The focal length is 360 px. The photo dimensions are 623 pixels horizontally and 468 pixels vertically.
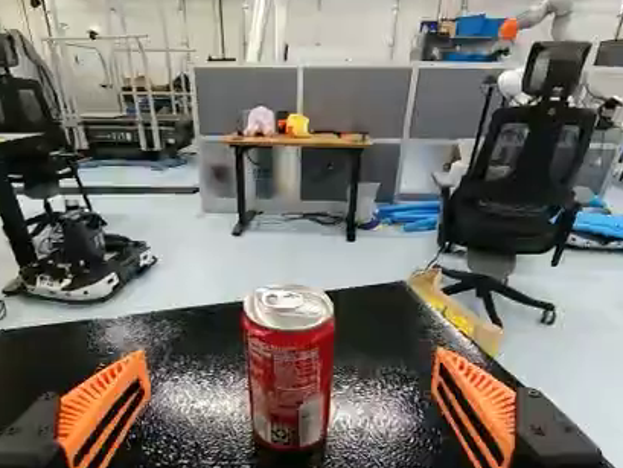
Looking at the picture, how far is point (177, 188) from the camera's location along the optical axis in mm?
4046

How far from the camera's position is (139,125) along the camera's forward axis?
4979mm

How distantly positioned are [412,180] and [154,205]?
2.379m

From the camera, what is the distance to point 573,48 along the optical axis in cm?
139.7

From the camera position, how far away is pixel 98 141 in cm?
502.1

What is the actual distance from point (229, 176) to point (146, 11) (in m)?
5.279

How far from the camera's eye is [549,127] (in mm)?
1462

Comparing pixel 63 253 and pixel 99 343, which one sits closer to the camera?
pixel 99 343

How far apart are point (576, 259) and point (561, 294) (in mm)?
625

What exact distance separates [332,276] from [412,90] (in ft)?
5.304

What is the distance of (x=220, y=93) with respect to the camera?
9.553 feet

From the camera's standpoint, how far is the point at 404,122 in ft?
9.862

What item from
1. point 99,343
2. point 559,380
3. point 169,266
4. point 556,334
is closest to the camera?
point 99,343

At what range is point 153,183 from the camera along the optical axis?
4204 millimetres

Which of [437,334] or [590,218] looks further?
[590,218]

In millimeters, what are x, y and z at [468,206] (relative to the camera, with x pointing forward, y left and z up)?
(1796, -735, 119)

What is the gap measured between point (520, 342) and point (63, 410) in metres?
1.931

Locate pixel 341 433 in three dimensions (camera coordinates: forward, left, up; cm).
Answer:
(25.4, -2.3, -14.7)

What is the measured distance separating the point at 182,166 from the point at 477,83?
365.5 centimetres

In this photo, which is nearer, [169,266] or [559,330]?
[559,330]

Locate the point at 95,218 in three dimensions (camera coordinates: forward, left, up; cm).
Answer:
(193.6, 118.0, 8.1)

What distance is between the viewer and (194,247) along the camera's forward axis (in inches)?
100.67

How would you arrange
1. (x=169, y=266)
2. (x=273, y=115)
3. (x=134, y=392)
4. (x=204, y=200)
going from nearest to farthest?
(x=134, y=392) < (x=169, y=266) < (x=273, y=115) < (x=204, y=200)
